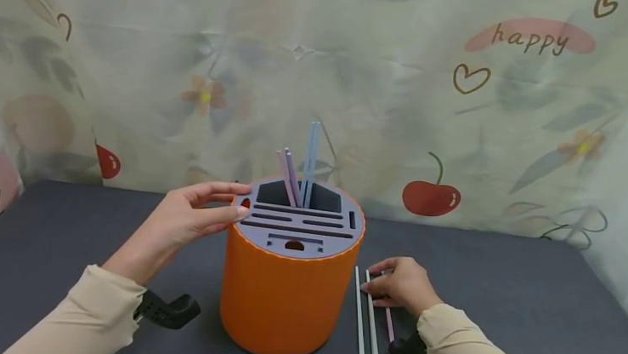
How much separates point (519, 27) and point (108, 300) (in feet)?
2.013

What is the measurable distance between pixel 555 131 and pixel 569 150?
56 mm

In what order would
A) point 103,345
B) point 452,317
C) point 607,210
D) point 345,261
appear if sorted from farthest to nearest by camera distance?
point 607,210 → point 452,317 → point 345,261 → point 103,345

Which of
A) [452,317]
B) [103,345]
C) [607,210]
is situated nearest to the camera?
[103,345]

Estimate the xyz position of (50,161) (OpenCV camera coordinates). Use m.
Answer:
(-0.499, -0.032, 0.763)

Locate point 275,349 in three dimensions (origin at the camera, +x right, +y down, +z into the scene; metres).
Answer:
(-0.047, 0.229, 0.504)

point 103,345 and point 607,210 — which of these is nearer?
point 103,345

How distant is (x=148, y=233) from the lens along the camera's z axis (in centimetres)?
39.2

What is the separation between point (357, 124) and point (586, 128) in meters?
0.352

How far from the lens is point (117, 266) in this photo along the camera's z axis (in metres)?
0.372

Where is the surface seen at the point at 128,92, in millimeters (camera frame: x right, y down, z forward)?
(-288, -145, 636)

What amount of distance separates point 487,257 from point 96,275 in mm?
648

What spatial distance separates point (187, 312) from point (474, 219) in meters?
0.584

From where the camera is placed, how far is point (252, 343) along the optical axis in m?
0.512

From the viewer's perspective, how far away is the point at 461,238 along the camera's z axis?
810 millimetres

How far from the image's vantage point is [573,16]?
0.586m

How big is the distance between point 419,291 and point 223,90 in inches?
16.99

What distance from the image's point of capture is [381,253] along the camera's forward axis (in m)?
0.750

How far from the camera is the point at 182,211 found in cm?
41.6

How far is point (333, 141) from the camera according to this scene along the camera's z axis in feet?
2.375

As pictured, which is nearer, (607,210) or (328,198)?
(328,198)

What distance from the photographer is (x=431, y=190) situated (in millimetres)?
768
